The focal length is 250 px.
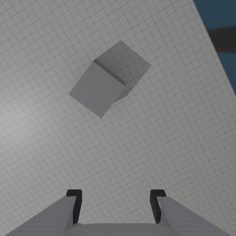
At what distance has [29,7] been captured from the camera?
328mm

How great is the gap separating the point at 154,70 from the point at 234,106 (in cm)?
13.2

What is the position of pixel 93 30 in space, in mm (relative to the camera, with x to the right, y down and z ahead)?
(-33, -119, 337)

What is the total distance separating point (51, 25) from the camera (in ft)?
1.099

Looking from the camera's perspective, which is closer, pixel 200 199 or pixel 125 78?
pixel 125 78

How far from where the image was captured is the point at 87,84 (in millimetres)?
306

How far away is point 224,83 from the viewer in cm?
36.0

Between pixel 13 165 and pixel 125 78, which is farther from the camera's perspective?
pixel 13 165

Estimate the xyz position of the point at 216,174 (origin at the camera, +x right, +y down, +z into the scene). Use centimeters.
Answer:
(15.9, 9.1, 40.2)

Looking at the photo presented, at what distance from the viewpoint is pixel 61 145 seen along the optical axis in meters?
0.384

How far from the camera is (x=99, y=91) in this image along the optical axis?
0.309 m

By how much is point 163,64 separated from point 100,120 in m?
0.123

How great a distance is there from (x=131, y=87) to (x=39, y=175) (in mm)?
202

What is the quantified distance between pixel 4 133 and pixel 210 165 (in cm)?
32.4

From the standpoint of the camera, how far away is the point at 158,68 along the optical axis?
353 mm

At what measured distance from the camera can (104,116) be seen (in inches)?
14.65
